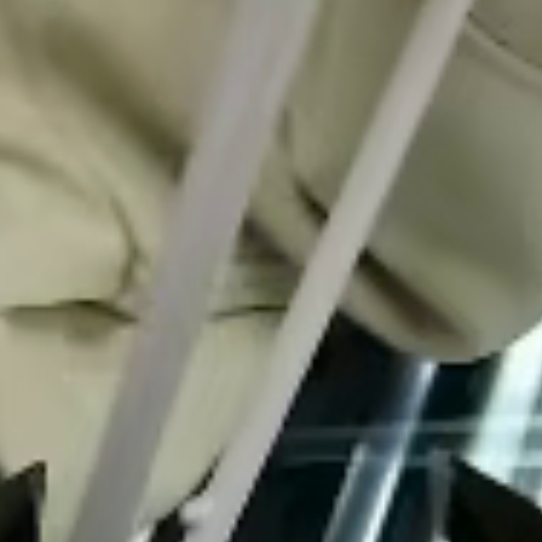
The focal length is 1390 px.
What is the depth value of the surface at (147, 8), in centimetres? About 24.9 cm
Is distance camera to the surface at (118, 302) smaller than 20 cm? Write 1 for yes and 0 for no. 0
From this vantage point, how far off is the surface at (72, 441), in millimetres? About 237 mm
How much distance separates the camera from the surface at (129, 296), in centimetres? About 25.1 cm
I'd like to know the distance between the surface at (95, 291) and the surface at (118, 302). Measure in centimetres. About 0.7 cm
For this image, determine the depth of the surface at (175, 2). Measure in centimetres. About 24.8 cm
